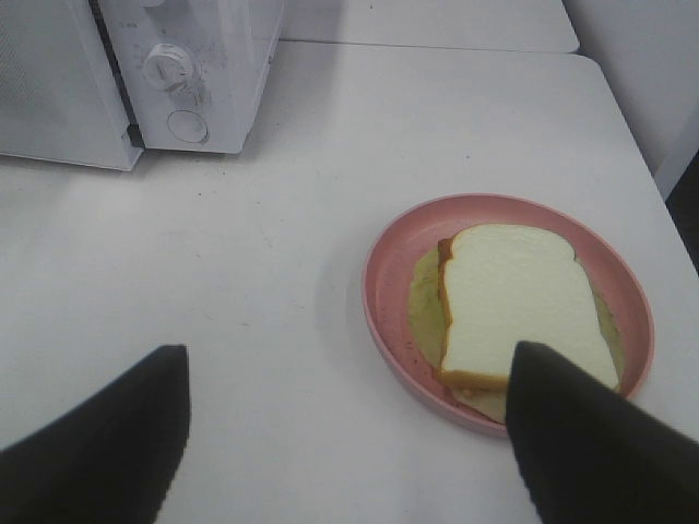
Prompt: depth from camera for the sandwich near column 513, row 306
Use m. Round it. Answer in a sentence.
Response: The camera sees the sandwich near column 513, row 306 at a depth of 0.37 m.

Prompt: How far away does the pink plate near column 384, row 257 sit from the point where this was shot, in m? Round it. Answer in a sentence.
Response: The pink plate near column 384, row 257 has a depth from the camera of 0.44 m.

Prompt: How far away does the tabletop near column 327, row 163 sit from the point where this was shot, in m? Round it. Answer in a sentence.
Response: The distance from the camera to the tabletop near column 327, row 163 is 0.54 m.

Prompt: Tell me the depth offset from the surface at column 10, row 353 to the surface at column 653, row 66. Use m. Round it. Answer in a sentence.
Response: The offset in depth of the surface at column 653, row 66 relative to the surface at column 10, row 353 is 0.19 m.

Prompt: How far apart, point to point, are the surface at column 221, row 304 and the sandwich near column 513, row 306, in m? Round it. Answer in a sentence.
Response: distance from the surface at column 221, row 304 to the sandwich near column 513, row 306 is roughly 0.22 m

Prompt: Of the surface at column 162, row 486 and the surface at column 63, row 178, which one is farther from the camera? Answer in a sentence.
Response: Comparing the surface at column 63, row 178 with the surface at column 162, row 486, the object at greater depth is the surface at column 63, row 178.

